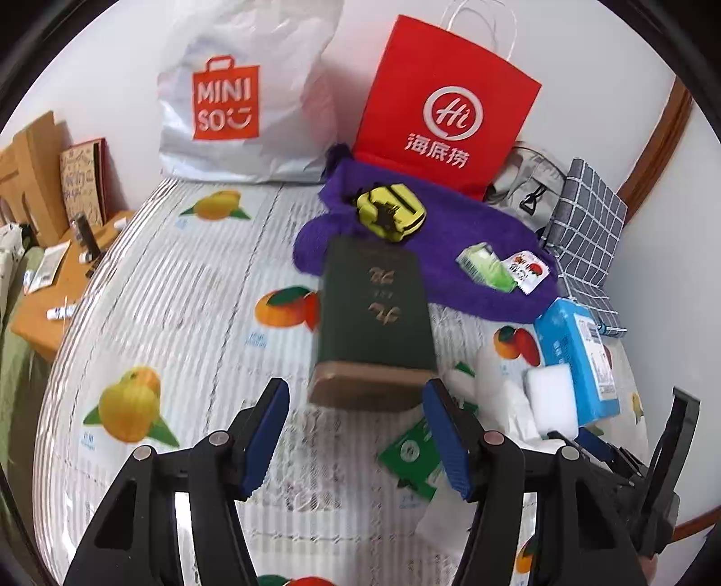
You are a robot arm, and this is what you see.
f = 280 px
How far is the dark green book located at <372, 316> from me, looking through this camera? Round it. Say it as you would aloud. Eighteen centimetres
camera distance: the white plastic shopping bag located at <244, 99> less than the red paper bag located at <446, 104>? Yes
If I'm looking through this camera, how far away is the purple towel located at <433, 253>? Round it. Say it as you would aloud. Thirty-three centimetres
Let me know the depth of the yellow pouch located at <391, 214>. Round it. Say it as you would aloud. Twenty-nine centimetres
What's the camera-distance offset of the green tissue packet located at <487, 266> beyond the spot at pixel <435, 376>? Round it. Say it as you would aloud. Fourteen centimetres
